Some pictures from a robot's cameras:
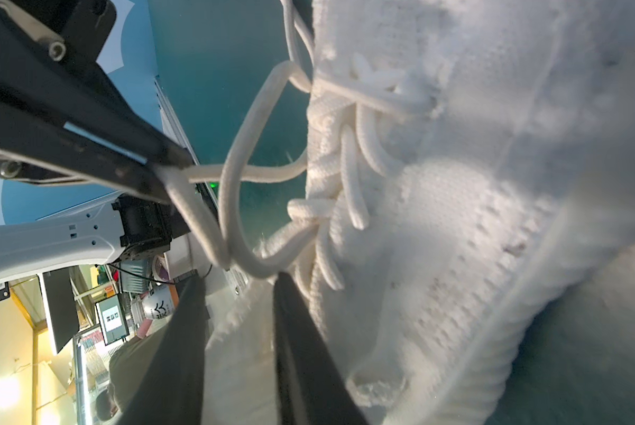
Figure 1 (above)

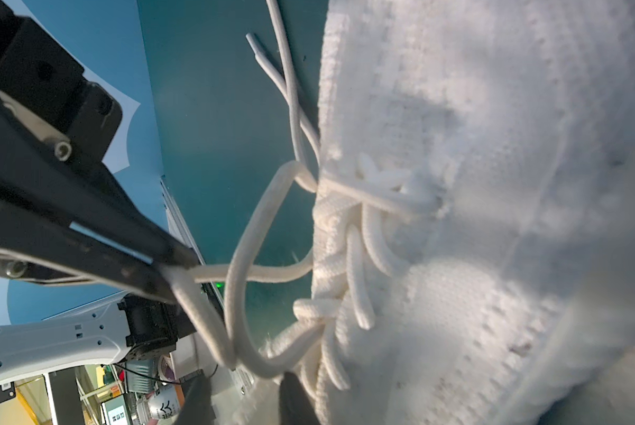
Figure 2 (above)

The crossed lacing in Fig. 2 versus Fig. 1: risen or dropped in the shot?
dropped
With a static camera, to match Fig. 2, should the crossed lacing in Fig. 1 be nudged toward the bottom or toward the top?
toward the bottom
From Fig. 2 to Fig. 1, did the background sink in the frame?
no
